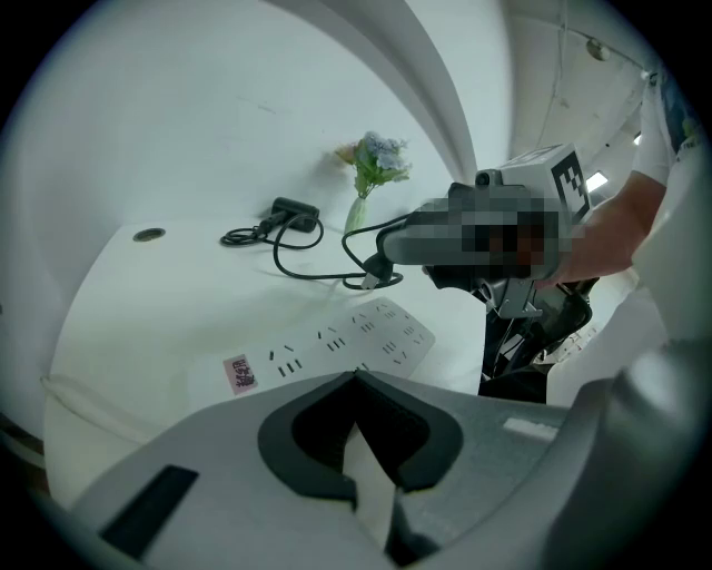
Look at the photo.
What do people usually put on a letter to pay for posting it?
A postage stamp
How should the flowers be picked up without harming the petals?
Gently, by the lower part
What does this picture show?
A fisheye view over a white table with a white power strip, a black adapter with its cable and some flowers, while a person at the right holds a dark device.
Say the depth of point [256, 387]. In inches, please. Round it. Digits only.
4
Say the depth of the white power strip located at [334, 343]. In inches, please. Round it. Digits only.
6
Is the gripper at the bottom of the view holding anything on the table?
No, it isn't holding any of the objects on the table.
